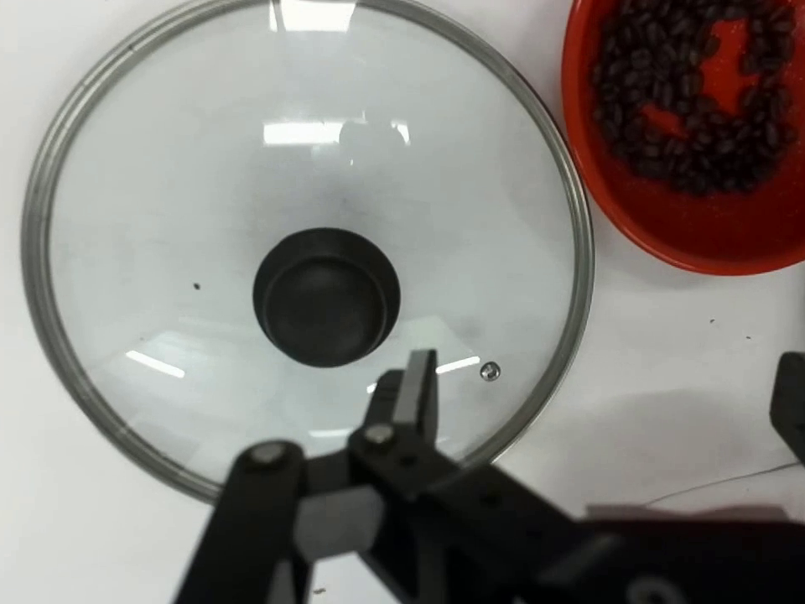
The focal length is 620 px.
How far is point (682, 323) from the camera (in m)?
0.323
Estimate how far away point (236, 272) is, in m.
0.273
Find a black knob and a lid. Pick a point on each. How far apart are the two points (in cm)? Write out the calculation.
Black knob: pixel (324, 288), depth ≈ 23.0 cm
Lid: pixel (306, 206), depth ≈ 27.0 cm
Gap across the image ≈ 4.1 cm
Depth gap = 27.0 - 23.0 = 4.0 cm
Straight-line distance = √(gap across the image² + depth gap²) = √(4.1² + 4.0²) = 5.7 cm
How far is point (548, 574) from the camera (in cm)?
7.8
